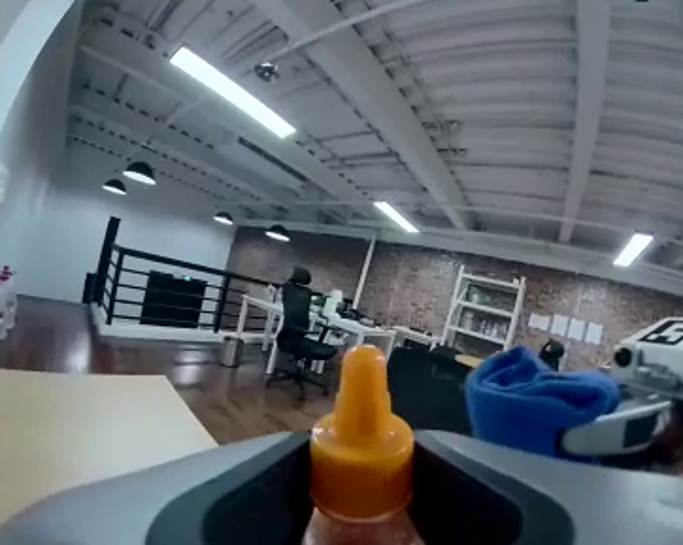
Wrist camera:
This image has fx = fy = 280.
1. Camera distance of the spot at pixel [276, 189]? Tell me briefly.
Maybe 504 centimeters.
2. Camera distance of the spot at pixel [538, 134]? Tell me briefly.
Maybe 218 centimeters.
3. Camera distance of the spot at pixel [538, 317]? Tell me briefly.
Maybe 397 centimeters.
